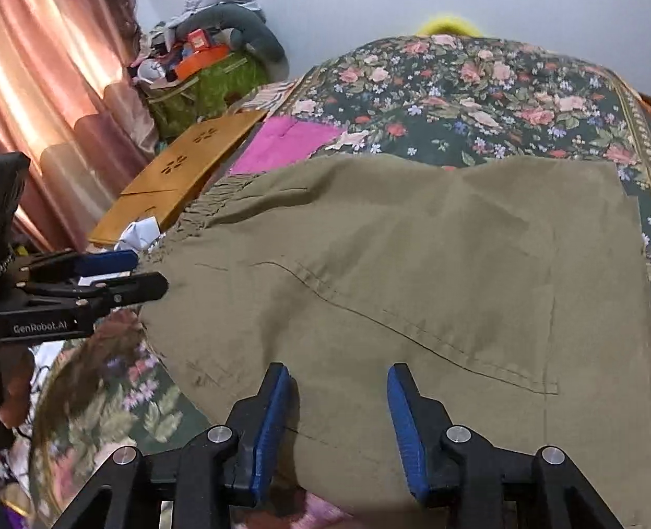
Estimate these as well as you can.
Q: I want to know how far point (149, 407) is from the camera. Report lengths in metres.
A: That's 0.126 metres.
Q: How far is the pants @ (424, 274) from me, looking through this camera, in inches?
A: Looks like 6.0 inches.
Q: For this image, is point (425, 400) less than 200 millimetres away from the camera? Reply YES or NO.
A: YES.
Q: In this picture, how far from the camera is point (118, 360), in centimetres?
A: Around 16.8 centimetres.
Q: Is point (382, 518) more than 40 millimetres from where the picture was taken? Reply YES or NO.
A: YES.
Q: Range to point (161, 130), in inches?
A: Looks like 63.2 inches.
